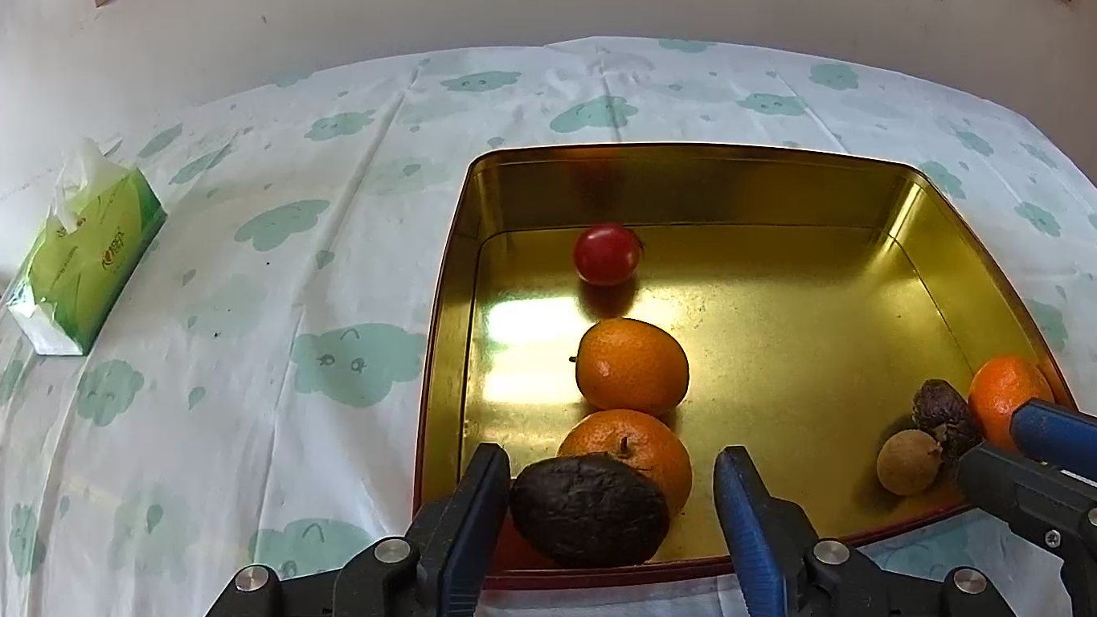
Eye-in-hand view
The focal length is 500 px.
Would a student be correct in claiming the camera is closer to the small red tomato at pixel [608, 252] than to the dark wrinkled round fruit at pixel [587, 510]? no
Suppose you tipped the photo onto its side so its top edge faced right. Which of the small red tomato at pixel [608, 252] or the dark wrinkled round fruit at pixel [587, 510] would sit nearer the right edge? the small red tomato
